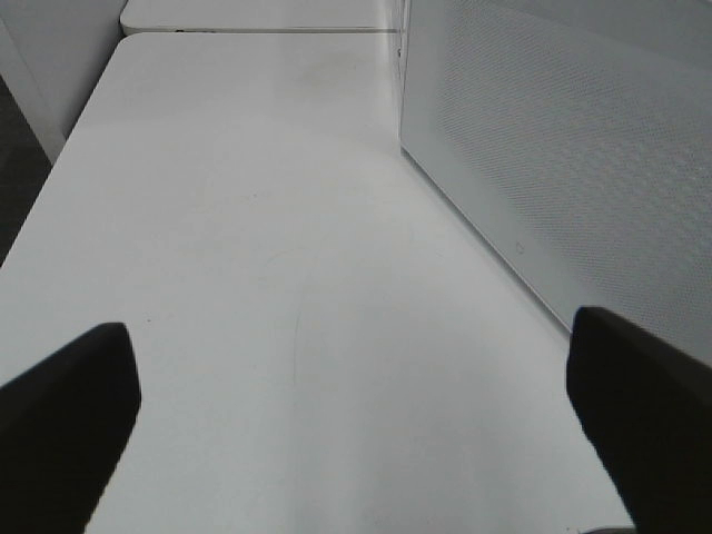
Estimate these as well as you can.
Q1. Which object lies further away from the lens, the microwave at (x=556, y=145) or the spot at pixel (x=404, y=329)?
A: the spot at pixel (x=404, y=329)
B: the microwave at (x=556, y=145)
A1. A

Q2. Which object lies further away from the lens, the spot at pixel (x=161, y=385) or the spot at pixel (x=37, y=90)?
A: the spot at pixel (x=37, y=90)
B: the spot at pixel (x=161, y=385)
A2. A

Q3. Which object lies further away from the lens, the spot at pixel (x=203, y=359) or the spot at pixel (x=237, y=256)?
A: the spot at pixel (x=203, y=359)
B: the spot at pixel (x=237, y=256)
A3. B

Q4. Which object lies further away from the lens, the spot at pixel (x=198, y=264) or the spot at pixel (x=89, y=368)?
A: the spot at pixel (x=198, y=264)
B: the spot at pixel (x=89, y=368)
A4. A

